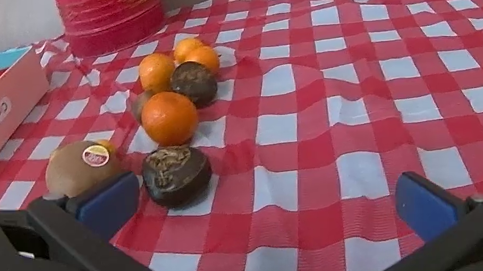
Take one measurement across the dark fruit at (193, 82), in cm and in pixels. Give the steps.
Actual size ≈ 4.2 cm
Edges: (174, 69), (215, 96)
Apparent size = √((215 − 174)² + (96 − 69)²) = 49 px
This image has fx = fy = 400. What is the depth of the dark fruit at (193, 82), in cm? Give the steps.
Distance = focal length × actual size / apparent size = 400 × 4.2 / 49 = 34.3 cm
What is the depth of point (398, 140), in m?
0.238
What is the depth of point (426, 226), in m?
0.104
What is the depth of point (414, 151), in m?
0.226
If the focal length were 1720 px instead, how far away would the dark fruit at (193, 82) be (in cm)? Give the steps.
Distance = focal length × actual size / apparent size = 1720 × 4.2 / 49 = 147.4 cm
